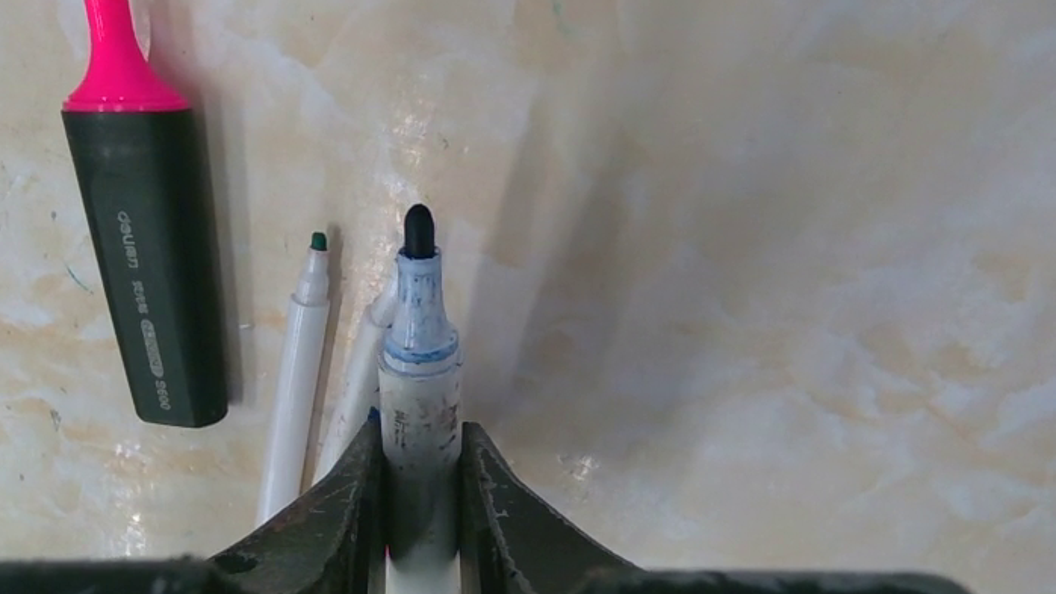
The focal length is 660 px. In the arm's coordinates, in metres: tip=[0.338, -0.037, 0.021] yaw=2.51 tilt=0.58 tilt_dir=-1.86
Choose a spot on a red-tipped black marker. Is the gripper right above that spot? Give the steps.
Red-tipped black marker: at (126, 112)
Where the gripper would land: (427, 433)
Error right in the picture ≈ -0.059 m
Error up in the picture ≈ 0.069 m
Picture right, in the arm's axes = (cos(yaw), sin(yaw)) = (cos(2.51), sin(2.51)) = (-0.807, 0.590)
Picture up, in the arm's axes = (-sin(yaw), cos(yaw)) = (-0.590, -0.807)
Move = error right * picture right + error up * picture up = -0.059 * (-0.807, 0.590) + 0.069 * (-0.590, -0.807) = (0.007, -0.090) m
New position = tip + move = (0.338, -0.037) + (0.007, -0.090) = (0.345, -0.127) m
Distance to move = sqrt(0.007^2 + (-0.090)^2) = 0.090 m
Lined up (within 0.02 m)? 0.090 >= 0.02, so no
